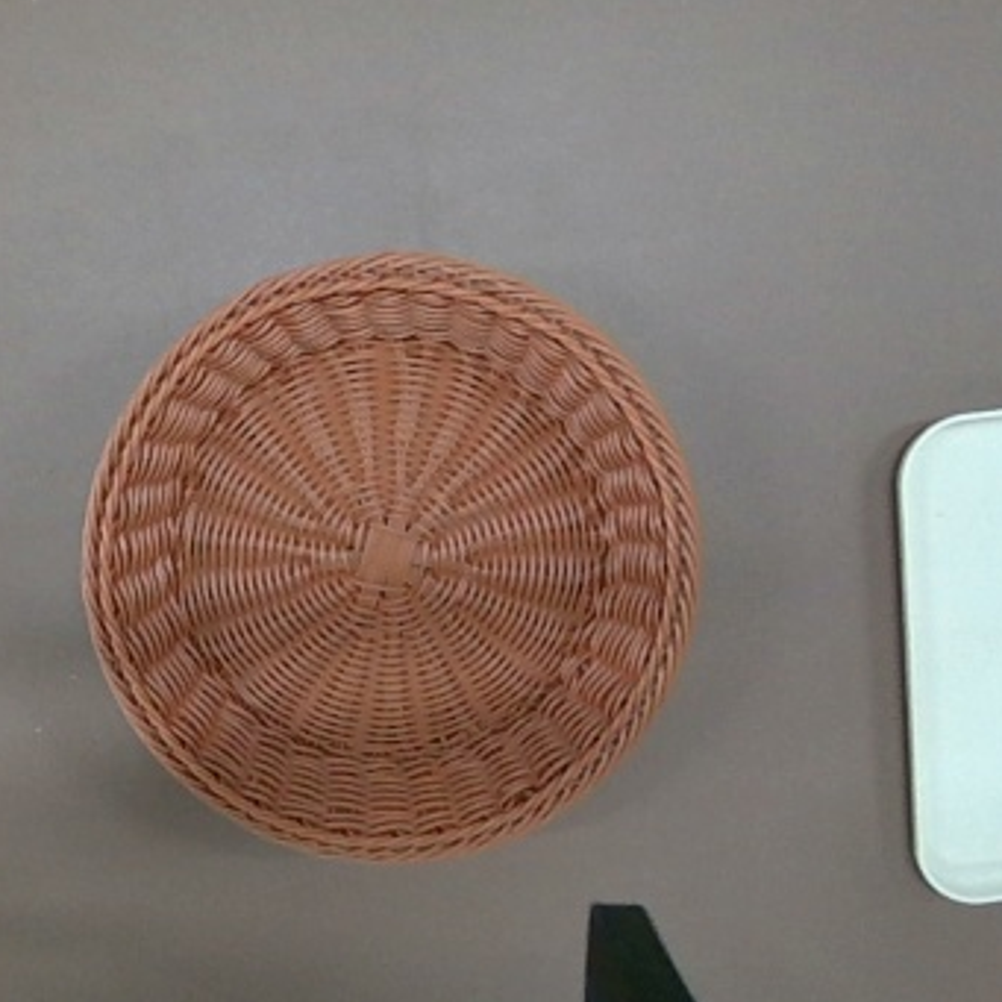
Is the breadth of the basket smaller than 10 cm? no
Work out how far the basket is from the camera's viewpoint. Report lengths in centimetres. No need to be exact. around 58 cm
